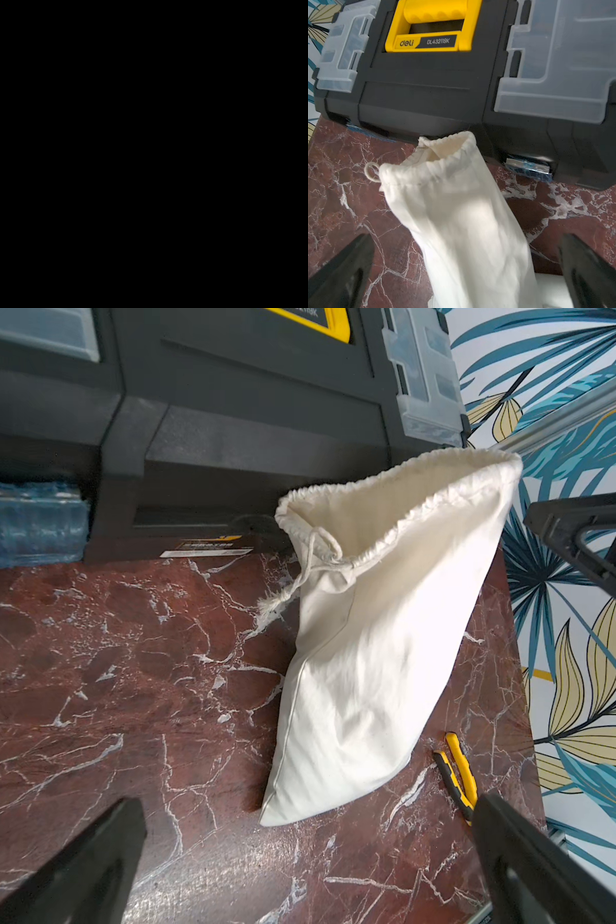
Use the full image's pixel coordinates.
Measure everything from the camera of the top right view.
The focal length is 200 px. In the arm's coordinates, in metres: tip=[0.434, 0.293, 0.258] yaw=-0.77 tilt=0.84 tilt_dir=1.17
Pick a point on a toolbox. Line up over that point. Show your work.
Toolbox: pixel (478, 80)
Going straight down, the gripper lands at: (493, 228)
Error right in the image ~ -0.012 m
Error up in the image ~ 0.115 m
Image right, in the arm's axes = (cos(yaw), sin(yaw)) = (cos(-0.77), sin(-0.77)) = (0.718, -0.696)
Image up, in the arm's axes = (-sin(yaw), cos(yaw)) = (0.696, 0.718)
Move = error right * image right + error up * image up = -0.012 * (0.718, -0.696) + 0.115 * (0.696, 0.718) = (0.071, 0.091) m
New position = tip + move = (0.434, 0.293) + (0.071, 0.091) = (0.505, 0.384) m
Length of the move = sqrt(0.071**2 + 0.091**2) = 0.115 m
Already lined up (within 0.02 m)? 0.115 >= 0.02, so no
